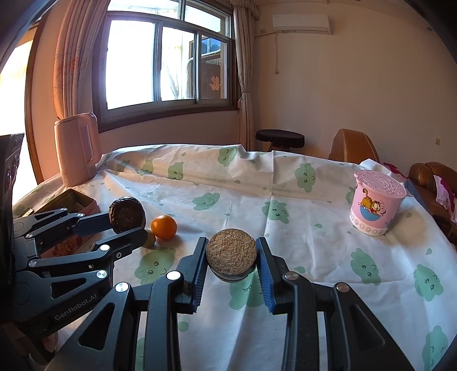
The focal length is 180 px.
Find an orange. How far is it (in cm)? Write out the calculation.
Pixel: (163, 227)
Edge pixels: (158, 216), (170, 239)
Size in pixels = √((170 - 158)² + (239 - 216)²) = 26 px
Physical size ≈ 3.4 cm
Depth = focal length × physical size / size in pixels = 180 × 3.4 / 26 = 23.5 cm
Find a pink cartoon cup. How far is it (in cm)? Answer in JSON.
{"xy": [377, 205], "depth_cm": 19.4}
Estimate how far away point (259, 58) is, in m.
1.931
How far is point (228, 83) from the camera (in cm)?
194.7
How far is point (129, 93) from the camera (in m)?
1.083
